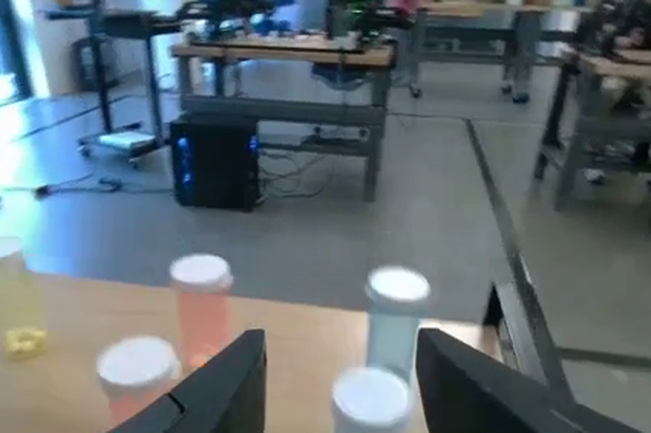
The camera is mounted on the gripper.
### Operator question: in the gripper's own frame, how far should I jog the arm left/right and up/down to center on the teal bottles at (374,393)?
0.5in to the right; 1.6in down

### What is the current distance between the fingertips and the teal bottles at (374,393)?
2.3in

